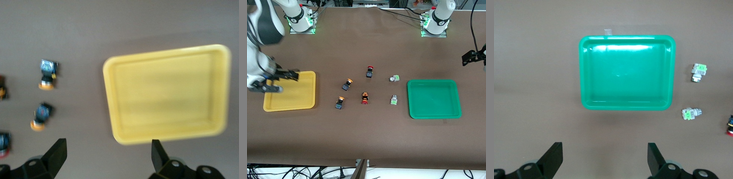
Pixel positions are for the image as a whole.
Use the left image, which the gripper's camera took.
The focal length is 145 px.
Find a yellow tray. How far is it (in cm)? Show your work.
Pixel: (168, 93)
Opposite edges: (108, 102), (229, 88)
Size in pixels = √((229 − 108)² + (102 − 88)²) = 122 px
Physical size ≈ 36.0 cm
Distance = focal length × physical size / size in pixels = 145 × 36.0 / 122 = 42.8 cm
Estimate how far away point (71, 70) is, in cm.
41.8
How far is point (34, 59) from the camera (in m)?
0.411
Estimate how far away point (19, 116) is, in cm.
45.9
